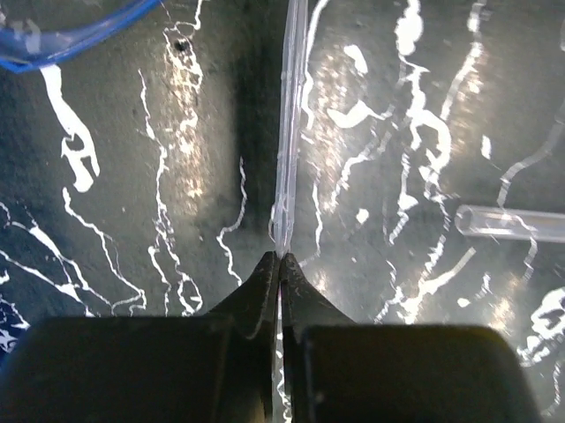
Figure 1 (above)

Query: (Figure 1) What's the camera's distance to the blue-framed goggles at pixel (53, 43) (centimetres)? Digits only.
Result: 11.4
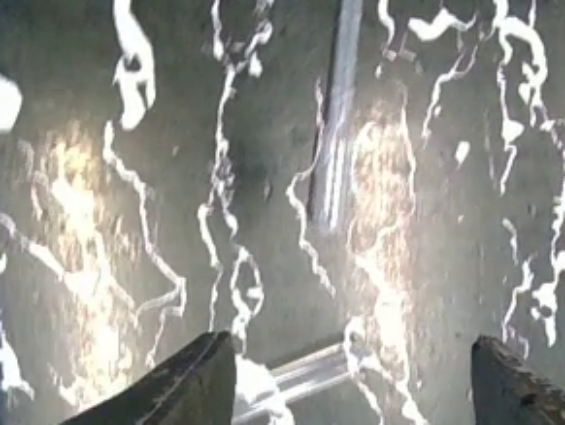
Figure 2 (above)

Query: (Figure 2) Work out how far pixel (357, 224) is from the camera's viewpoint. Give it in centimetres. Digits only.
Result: 28.9
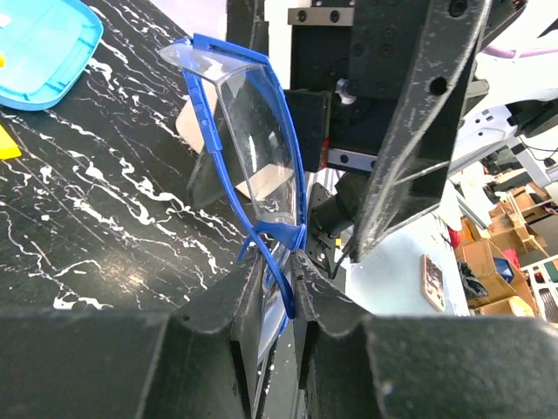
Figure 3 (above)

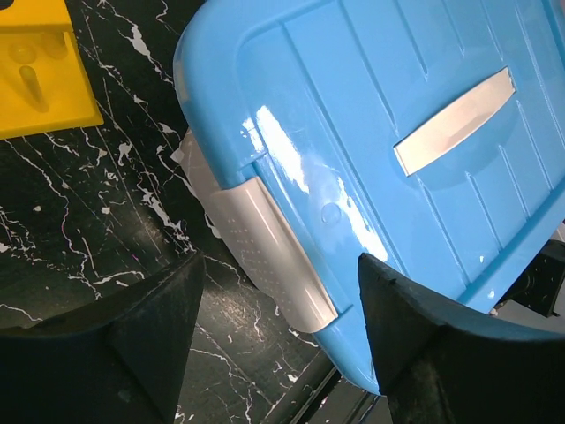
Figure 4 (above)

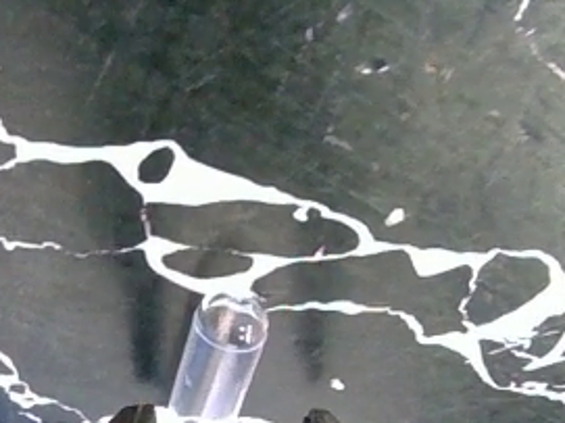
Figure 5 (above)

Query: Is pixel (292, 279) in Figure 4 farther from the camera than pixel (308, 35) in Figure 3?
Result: No.
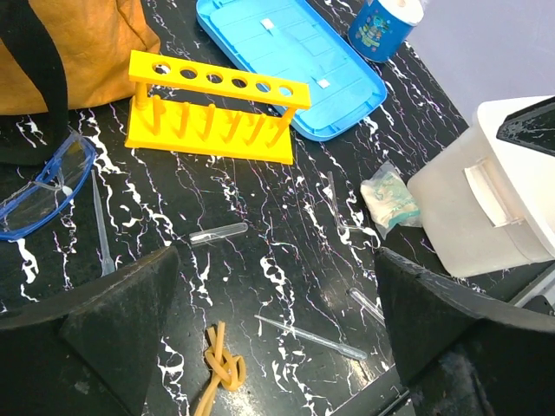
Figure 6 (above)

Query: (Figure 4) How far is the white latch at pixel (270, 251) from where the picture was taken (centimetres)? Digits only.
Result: 15.7
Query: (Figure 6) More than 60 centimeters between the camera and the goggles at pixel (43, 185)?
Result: No.
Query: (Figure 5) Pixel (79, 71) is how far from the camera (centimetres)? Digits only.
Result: 11.2
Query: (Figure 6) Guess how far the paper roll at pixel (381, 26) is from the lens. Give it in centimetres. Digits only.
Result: 63.5
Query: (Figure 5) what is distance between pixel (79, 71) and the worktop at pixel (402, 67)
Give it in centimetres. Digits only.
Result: 4.4
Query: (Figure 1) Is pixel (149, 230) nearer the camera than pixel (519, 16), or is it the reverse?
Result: pixel (519, 16)
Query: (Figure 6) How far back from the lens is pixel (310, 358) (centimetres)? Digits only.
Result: 41.2
